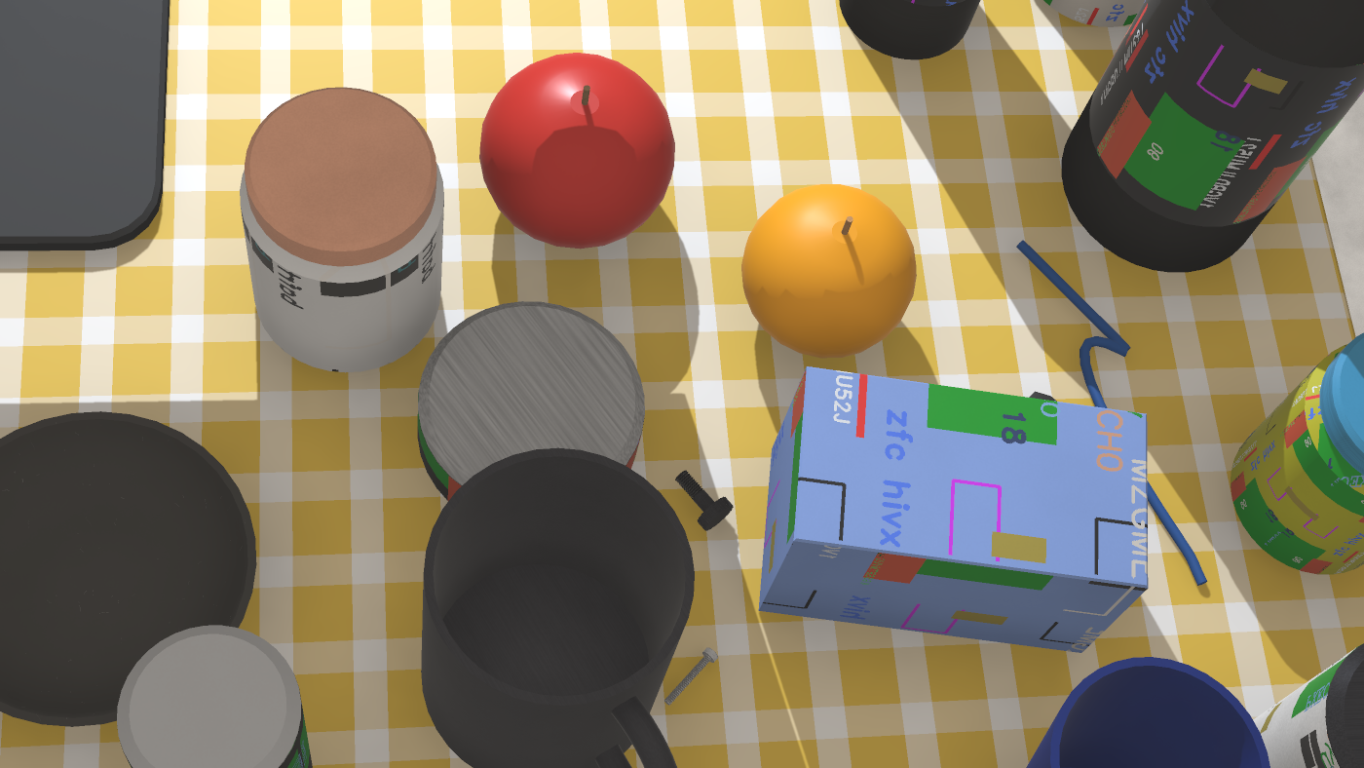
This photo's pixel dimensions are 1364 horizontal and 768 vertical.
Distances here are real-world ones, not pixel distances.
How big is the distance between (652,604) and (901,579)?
0.293 feet

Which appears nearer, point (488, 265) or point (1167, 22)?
point (1167, 22)

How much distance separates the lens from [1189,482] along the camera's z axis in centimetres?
80.8

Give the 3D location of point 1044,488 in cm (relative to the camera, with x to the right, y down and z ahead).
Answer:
(12.9, 3.7, 71.3)

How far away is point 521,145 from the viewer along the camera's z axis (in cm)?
76.4

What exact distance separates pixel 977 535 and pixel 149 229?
348 mm

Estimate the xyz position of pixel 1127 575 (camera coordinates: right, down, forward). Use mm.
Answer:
(156, 67, 703)

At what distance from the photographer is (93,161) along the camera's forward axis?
796 millimetres

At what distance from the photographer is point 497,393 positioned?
0.749m

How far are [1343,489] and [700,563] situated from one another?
238mm

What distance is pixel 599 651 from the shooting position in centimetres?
74.4

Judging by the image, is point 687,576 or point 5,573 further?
point 5,573

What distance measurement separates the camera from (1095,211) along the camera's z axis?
839 mm

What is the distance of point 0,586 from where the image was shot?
72.6 cm

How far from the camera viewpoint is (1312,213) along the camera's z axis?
2.855 ft

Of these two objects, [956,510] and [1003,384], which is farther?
[1003,384]

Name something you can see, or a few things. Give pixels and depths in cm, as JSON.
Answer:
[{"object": "bolt", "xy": [692, 674], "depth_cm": 74.5}]

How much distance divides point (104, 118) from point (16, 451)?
15.1 cm
